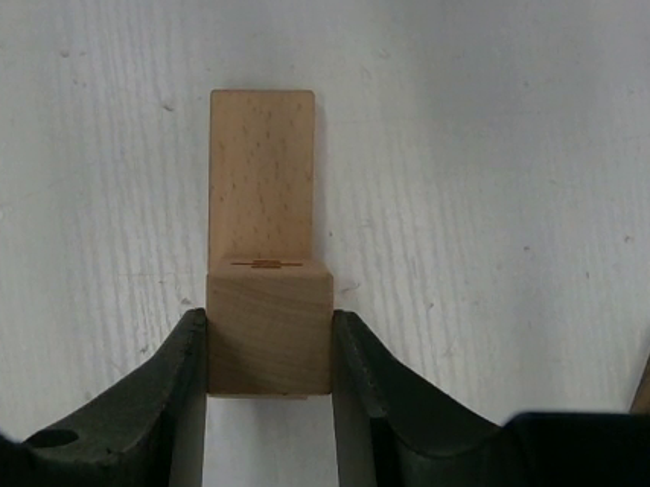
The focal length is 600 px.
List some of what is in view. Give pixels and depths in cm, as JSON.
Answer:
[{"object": "pale slab", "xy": [262, 168], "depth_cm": 16.9}, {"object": "pale cube", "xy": [267, 320], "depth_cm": 14.0}]

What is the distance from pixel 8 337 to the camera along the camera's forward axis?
0.598 ft

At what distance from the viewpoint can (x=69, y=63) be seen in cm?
17.9

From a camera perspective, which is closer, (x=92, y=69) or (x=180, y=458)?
(x=180, y=458)

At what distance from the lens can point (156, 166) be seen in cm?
18.2

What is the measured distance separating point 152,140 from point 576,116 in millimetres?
130

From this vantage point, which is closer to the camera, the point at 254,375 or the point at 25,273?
the point at 254,375

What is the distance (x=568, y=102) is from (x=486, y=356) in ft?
0.270

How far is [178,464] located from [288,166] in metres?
0.107

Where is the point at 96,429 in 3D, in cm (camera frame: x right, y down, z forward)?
(-2.9, 2.4, 7.5)

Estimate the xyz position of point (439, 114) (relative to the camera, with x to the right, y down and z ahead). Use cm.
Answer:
(3.5, -4.0, 18.6)

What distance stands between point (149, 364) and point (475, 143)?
0.125 metres

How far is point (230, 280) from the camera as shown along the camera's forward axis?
0.457 ft

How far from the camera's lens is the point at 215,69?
18.2 cm

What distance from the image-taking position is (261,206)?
0.555ft

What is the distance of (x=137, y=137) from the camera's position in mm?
181

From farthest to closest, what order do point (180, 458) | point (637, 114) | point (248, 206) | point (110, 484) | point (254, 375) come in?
point (637, 114)
point (248, 206)
point (254, 375)
point (180, 458)
point (110, 484)

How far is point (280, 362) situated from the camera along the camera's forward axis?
0.141 m
